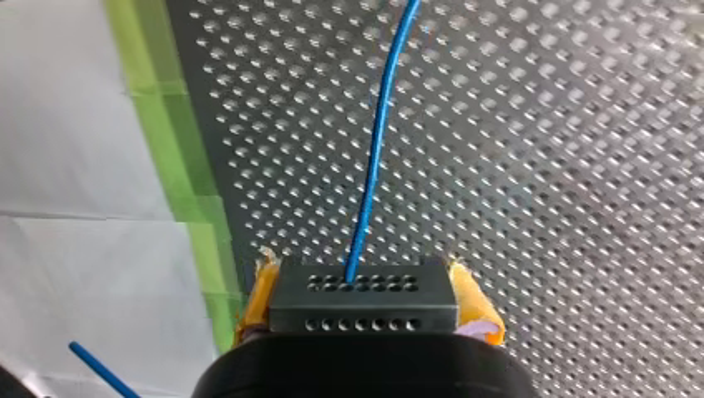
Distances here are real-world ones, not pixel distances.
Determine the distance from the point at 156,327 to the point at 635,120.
about 19.4 inches
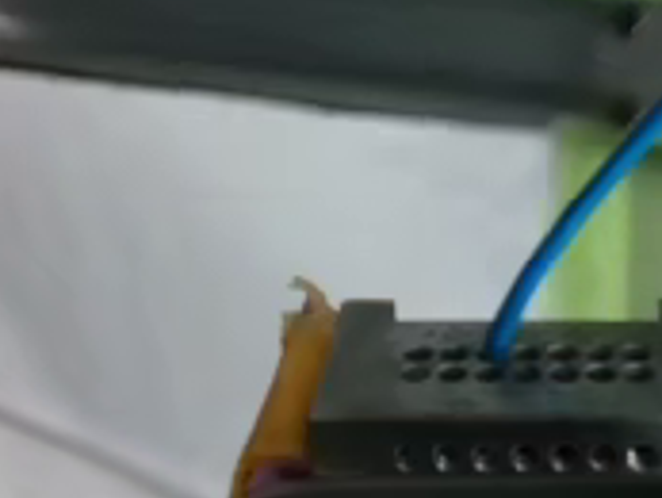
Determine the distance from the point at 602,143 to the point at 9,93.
about 10.5 inches
